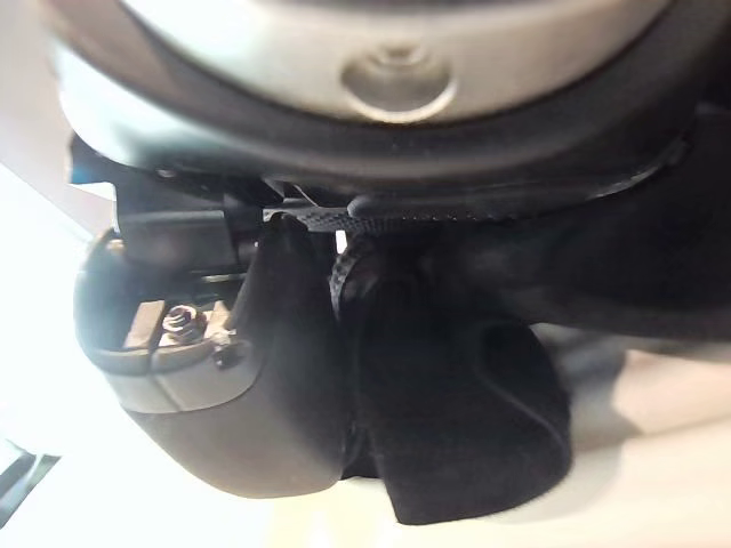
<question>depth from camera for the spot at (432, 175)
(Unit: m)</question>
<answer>I'd estimate 0.041 meters.</answer>
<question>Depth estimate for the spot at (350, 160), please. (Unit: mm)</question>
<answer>39 millimeters, roughly.</answer>
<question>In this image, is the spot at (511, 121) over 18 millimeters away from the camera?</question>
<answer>yes</answer>
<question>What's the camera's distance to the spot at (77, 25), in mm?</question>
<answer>I'd estimate 32 millimeters.</answer>
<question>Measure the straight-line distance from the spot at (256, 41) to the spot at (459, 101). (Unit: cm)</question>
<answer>2.1 centimeters</answer>
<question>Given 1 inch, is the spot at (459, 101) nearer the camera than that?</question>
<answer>no</answer>
